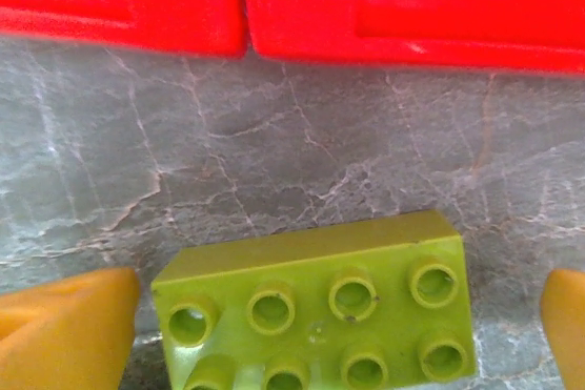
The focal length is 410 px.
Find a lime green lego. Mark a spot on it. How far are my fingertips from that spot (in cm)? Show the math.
Where the fingertips would meet: pixel (342, 288), depth ≈ 9.3 cm
Lime green lego: pixel (356, 306), depth ≈ 8.4 cm
Forward = object depth − fingertip depth = 8.4 − 9.3 = -0.9 cm
Right of the fingertips ≈ 0.3 cm
Down from the fingertips ≈ 0.0 cm
Distance = √(forward² + right² + down²) = √((-0.9)² + 0.3² + 0.0²) = 0.9 cm
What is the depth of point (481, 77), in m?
0.099
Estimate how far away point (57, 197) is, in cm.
9.8
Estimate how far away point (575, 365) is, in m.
0.082
